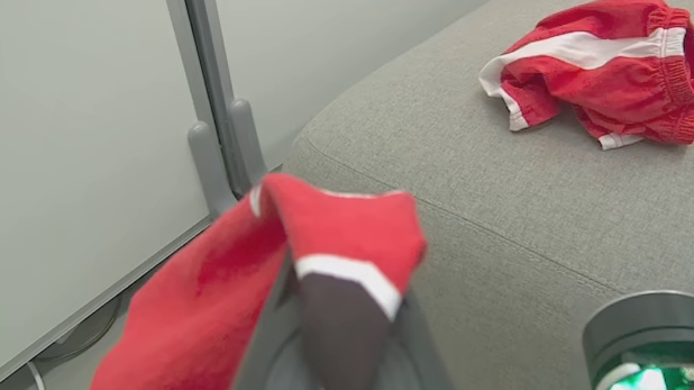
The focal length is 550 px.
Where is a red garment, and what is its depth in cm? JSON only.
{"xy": [611, 56], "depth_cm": 45.4}
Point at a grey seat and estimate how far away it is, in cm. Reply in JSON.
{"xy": [572, 225], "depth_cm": 42.0}
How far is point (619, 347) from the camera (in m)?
0.158
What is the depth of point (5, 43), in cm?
55.7
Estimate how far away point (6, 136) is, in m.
0.589
